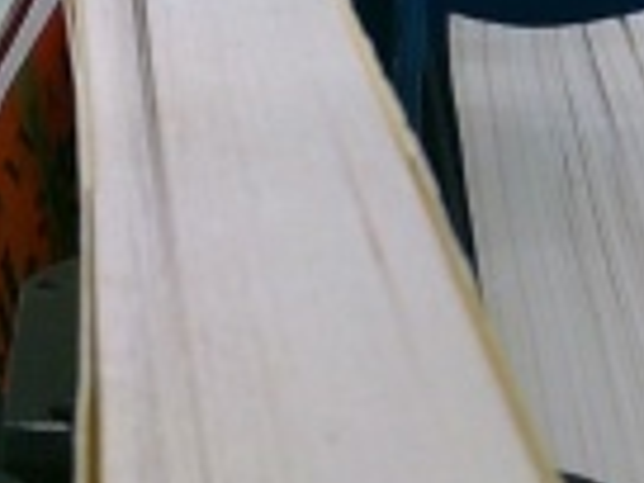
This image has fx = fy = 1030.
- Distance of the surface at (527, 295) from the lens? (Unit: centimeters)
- Estimated at 15.6 cm.
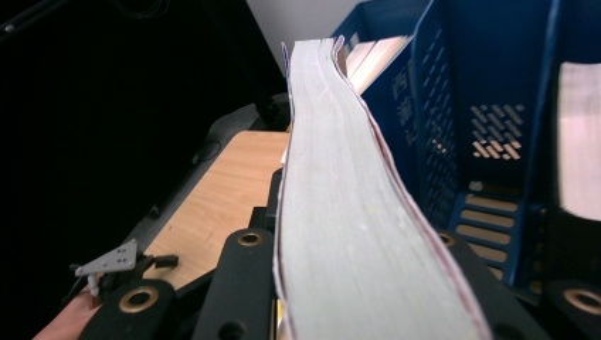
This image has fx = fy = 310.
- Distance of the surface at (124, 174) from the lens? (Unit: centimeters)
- Estimated at 148.8 cm.
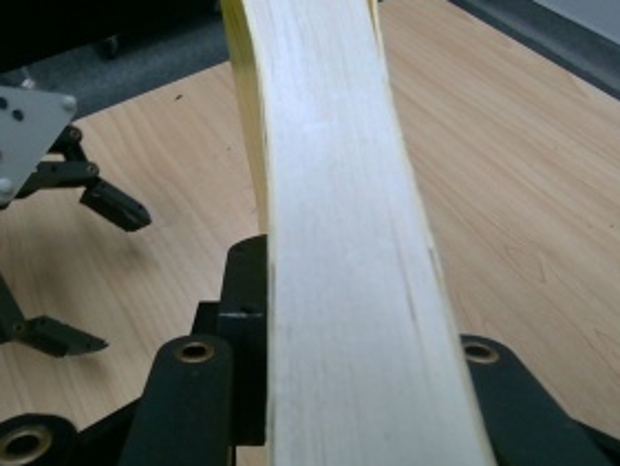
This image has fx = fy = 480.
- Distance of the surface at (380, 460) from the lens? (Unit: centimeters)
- Estimated at 5.6 cm.
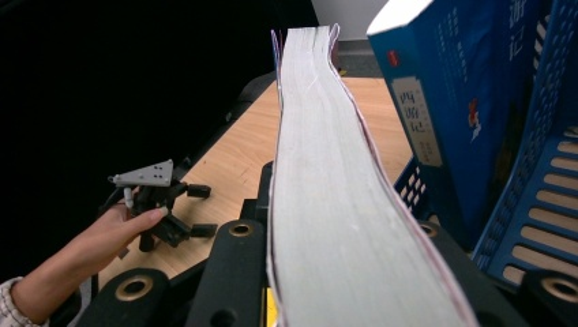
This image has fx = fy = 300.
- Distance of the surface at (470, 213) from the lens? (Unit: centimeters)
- Estimated at 27.2 cm.
